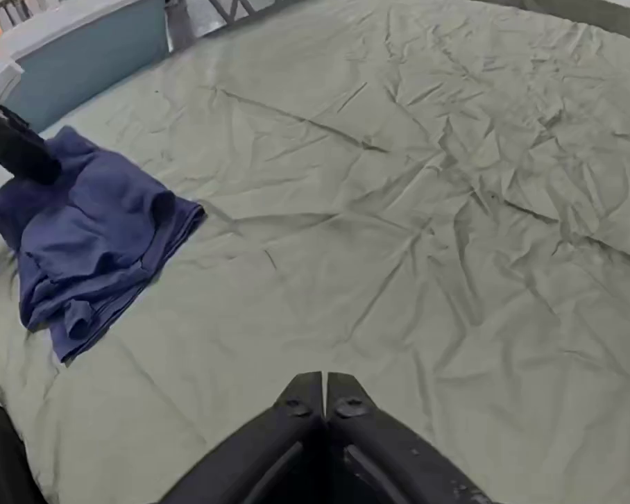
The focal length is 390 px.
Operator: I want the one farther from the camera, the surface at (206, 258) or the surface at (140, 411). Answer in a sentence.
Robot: For the surface at (206, 258) versus the surface at (140, 411), the deeper object is the surface at (206, 258).
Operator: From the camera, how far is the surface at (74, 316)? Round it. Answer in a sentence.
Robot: Along the camera's viewing axis, the surface at (74, 316) is 12 inches out.
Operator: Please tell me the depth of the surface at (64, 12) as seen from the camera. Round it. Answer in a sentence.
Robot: The surface at (64, 12) is at a depth of 25 inches.
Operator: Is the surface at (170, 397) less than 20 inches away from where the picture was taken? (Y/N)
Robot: Y
